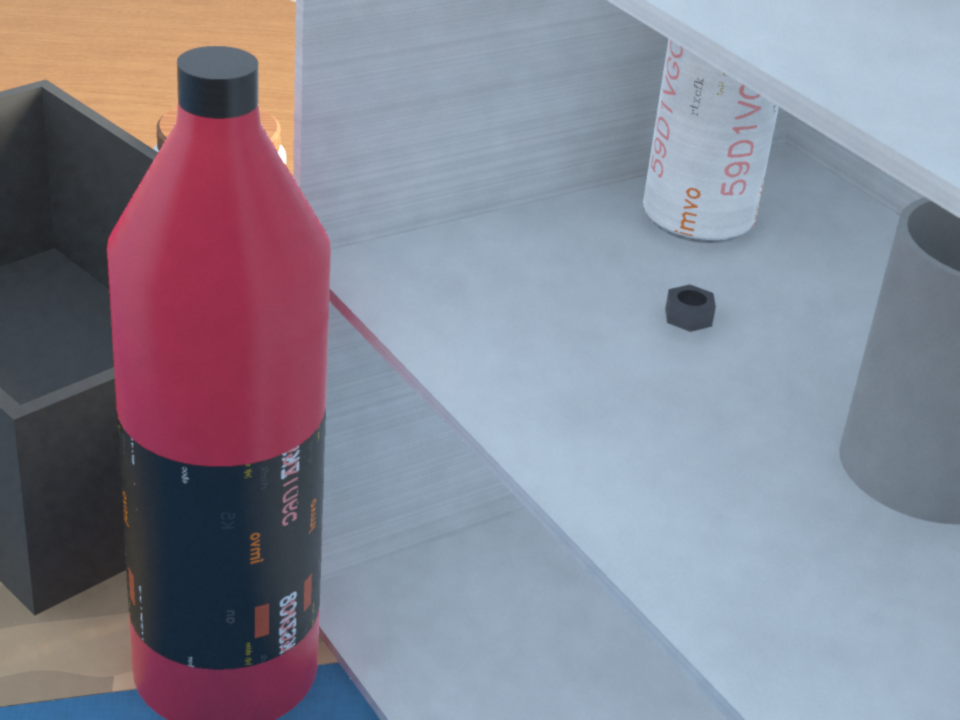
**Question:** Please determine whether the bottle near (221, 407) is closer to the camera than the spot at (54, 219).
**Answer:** Yes

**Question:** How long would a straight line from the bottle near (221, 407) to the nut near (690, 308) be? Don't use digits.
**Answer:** One hundred ninety-seven millimetres

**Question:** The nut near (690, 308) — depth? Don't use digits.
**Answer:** Six hundred sixty-three millimetres

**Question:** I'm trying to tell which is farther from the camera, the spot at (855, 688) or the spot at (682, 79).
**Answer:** The spot at (682, 79)

